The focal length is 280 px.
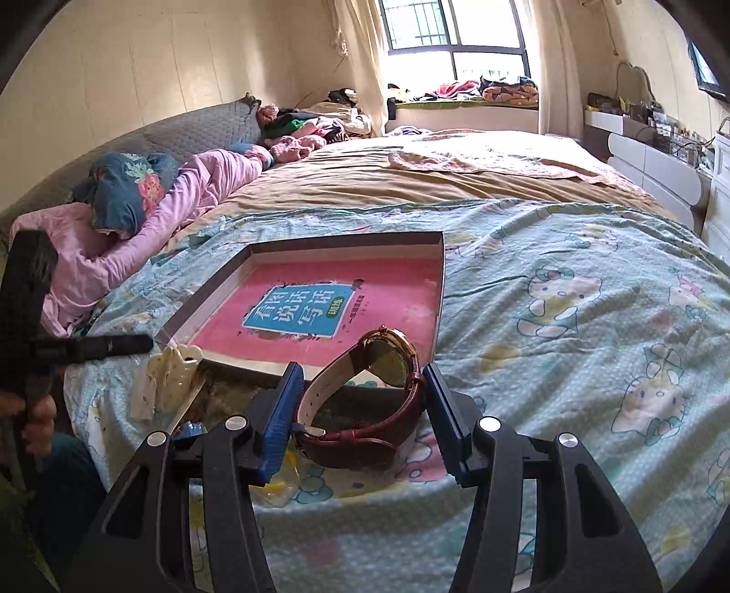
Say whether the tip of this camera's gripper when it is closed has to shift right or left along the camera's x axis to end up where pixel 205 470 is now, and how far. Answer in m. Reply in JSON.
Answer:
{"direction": "left", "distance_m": 0.039}

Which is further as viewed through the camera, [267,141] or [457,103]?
[457,103]

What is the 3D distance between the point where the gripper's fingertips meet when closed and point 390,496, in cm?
7.7

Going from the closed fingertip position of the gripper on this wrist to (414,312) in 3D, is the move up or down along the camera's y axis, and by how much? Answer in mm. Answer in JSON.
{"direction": "up", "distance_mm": 24}

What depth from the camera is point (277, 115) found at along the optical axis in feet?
6.181

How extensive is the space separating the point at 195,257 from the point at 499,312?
60.8 cm

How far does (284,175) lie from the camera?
1130 millimetres

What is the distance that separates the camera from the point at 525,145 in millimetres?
889

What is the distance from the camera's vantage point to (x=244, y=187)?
1.133 metres

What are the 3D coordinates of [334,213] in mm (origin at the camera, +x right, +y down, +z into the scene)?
(-57, -181, 561)

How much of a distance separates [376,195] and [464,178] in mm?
226

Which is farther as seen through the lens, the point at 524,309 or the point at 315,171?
the point at 315,171

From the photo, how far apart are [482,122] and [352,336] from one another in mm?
2784

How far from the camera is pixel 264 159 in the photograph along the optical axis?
1349mm

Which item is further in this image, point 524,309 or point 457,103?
point 457,103

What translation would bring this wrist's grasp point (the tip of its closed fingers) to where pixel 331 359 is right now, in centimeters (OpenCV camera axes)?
(-2.9, 1.7, 11.9)

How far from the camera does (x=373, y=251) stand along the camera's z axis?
1.210 ft

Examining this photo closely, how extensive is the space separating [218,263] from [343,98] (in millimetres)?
2577

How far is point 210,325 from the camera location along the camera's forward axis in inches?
12.89

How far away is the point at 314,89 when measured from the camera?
2.303m

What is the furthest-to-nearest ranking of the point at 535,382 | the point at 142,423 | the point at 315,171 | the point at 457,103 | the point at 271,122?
the point at 457,103
the point at 271,122
the point at 315,171
the point at 142,423
the point at 535,382

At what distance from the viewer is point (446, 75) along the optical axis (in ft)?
7.519

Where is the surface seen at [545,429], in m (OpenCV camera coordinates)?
(0.123, 0.087, 0.144)

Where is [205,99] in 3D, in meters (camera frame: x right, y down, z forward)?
(-1.235, -1.578, 1.515)

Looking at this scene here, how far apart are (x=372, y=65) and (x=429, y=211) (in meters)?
2.470

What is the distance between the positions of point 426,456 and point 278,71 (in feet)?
10.653

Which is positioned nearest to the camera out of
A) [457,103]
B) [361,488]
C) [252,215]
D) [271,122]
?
[361,488]
